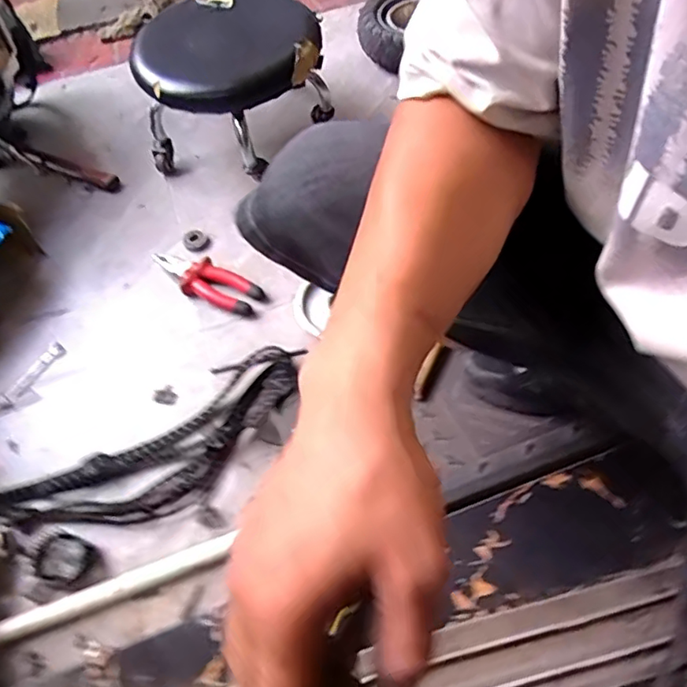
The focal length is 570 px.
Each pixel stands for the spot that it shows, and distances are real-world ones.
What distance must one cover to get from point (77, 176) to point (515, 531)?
0.975 m

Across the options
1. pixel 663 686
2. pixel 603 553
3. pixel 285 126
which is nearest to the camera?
pixel 663 686

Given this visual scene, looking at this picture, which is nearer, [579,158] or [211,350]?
[579,158]

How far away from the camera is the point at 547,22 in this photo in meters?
0.259

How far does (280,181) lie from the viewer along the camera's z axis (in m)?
0.422

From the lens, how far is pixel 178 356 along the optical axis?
83.3 cm

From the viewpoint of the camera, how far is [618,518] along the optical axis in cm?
59.6

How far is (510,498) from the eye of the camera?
614mm

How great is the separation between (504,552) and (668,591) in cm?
15.1

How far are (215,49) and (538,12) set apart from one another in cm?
77.7

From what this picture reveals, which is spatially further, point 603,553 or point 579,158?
point 603,553

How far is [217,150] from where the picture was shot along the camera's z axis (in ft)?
3.582

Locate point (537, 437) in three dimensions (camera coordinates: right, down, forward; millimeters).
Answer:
(222, 106, 654)

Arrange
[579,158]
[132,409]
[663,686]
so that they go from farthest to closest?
[132,409] → [663,686] → [579,158]

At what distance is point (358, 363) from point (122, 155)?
987 millimetres

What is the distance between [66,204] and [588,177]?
0.964 meters

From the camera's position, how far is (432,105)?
32.6cm

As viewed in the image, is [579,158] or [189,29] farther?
[189,29]

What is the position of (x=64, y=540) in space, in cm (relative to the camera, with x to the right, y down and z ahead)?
(-32.4, 22.7, 69.2)

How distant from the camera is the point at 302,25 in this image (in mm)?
919

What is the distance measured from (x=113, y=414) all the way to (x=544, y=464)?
560 millimetres

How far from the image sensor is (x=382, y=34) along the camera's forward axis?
1.098 metres

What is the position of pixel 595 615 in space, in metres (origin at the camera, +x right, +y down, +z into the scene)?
(0.236, 0.253, 0.551)
